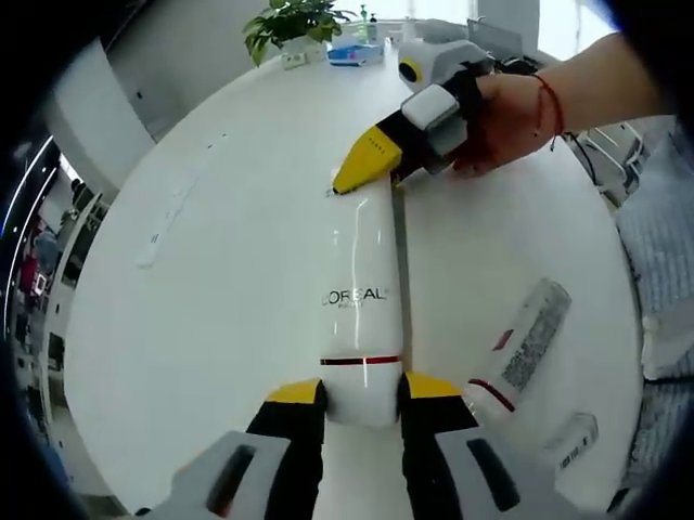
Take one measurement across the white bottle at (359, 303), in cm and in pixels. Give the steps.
Real size: about 4.3 cm
Edges: (320, 306), (400, 301)
Apparent size = sqrt((400 - 320)^2 + (306 - 301)^2) = 80 px
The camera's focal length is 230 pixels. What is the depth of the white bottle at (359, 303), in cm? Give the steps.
Distance = focal length * real size / apparent size = 230 * 4.3 / 80 = 12.4 cm
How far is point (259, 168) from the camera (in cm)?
22.8
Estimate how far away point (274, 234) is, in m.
0.178
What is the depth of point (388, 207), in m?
0.132
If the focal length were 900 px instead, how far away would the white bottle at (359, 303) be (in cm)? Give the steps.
Distance = focal length * real size / apparent size = 900 * 4.3 / 80 = 48.4 cm
